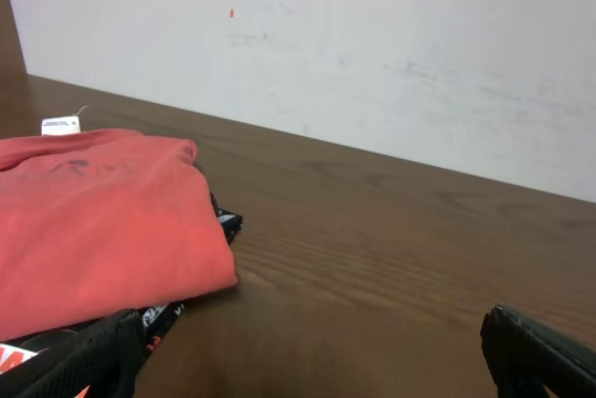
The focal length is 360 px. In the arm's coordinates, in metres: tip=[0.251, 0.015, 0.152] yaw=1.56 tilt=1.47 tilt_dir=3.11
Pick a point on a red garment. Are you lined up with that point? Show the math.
Red garment: pixel (93, 239)
Going straight down, the gripper lands: below the image
Offset right in the image ~ -0.125 m
Offset up in the image ~ 0.120 m
Image right, in the arm's axes = (cos(yaw), sin(yaw)) = (cos(1.56), sin(1.56)) = (0.011, 1.000)
Image up, in the arm's axes = (-sin(yaw), cos(yaw)) = (-1.000, 0.011)
Move = offset right * image right + offset up * image up = -0.125 * (0.011, 1.000) + 0.120 * (-1.000, 0.011) = (-0.121, -0.124) m
Target = tip + move = (0.251, 0.015) + (-0.121, -0.124) = (0.130, -0.109) m
Distance to move = sqrt((-0.121)**2 + (-0.124)**2) = 0.173 m
Lined up (within 0.02 m)? 0.173 >= 0.02, so no
